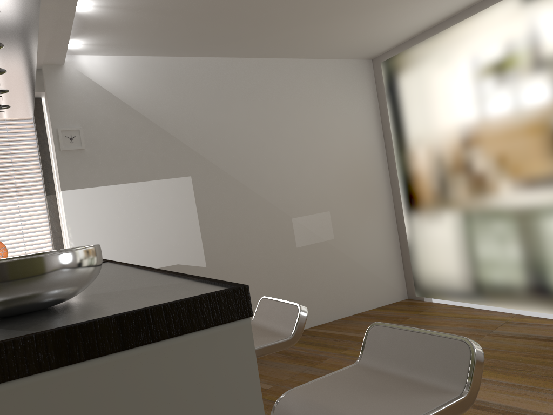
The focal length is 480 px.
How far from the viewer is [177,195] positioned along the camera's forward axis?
14.1ft

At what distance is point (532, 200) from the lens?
13.0 ft

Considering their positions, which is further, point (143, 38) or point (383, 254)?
point (383, 254)

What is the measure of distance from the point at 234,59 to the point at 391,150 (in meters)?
2.01

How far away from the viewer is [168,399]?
0.74 metres

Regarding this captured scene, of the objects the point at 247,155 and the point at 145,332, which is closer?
the point at 145,332

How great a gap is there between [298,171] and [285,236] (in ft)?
2.24

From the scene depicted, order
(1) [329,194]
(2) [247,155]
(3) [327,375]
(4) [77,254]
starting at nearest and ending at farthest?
(4) [77,254]
(3) [327,375]
(2) [247,155]
(1) [329,194]

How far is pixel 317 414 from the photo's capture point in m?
1.19

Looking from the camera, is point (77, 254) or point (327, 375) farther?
point (327, 375)

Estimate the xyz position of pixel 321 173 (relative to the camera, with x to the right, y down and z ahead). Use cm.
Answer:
(47, -36, 503)

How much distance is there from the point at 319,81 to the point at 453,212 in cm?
193

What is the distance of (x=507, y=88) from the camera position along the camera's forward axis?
13.2ft

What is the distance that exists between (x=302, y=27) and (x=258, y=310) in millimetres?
2795

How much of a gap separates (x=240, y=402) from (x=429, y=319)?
13.3ft

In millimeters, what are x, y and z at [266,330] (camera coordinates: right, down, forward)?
(-43, 526, 2040)

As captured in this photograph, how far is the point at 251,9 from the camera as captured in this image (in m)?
3.60

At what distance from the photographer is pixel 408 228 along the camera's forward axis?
5.27 metres

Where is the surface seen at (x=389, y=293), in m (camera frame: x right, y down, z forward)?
(1.26, 0.95, 5.34)

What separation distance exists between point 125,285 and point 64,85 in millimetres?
3346

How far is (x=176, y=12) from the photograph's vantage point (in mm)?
3452

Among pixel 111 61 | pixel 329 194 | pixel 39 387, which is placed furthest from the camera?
pixel 329 194

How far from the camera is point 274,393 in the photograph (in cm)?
328
